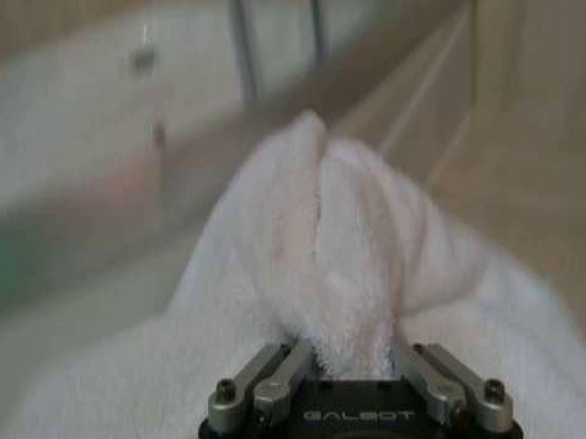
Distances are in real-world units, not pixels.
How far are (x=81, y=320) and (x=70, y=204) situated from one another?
0.075 meters

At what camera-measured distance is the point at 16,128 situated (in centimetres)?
62.7

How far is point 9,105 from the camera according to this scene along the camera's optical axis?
696 mm

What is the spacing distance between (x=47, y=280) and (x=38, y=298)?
0.013m

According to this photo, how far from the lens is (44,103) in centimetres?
67.6

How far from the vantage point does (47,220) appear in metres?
0.303

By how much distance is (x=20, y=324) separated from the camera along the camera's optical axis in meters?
0.324

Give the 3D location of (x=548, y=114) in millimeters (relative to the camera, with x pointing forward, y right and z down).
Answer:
(646, 439, -135)

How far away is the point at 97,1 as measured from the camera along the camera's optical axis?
0.900 metres

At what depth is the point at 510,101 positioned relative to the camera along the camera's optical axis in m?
0.681

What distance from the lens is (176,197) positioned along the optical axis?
311 millimetres

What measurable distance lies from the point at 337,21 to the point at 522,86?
1.422ft

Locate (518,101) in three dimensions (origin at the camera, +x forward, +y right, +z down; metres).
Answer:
(0.673, 0.402, -0.157)

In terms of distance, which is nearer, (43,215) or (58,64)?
(43,215)

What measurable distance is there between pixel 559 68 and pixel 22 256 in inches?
28.97

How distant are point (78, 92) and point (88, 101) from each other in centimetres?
4.7

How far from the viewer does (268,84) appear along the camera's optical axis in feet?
1.205

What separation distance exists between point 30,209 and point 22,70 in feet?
2.082

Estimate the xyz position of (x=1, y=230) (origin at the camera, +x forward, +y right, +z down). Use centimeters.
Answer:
(30.3, -20.8, 0.6)
